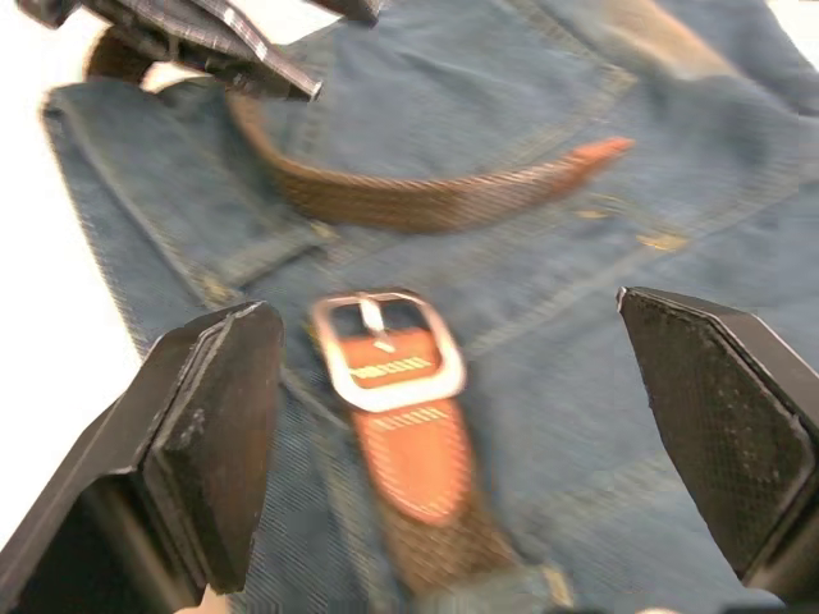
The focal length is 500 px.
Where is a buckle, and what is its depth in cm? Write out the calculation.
Location: (448, 383)
Edges: (326, 360), (450, 333)
Size in pixels = sqrt((450 - 326)^2 + (360 - 333)^2) = 127 px
Actual size: about 4.2 cm
Distance = focal length * actual size / size in pixels = 500 * 4.2 / 127 = 16.5 cm
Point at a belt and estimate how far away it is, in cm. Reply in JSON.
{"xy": [405, 205], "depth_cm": 19.2}
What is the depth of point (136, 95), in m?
0.213
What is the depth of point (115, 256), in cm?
18.7
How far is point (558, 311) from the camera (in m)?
0.182
